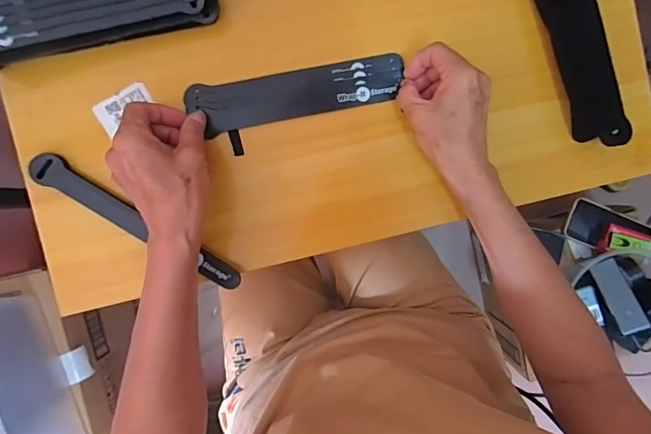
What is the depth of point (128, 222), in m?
0.35
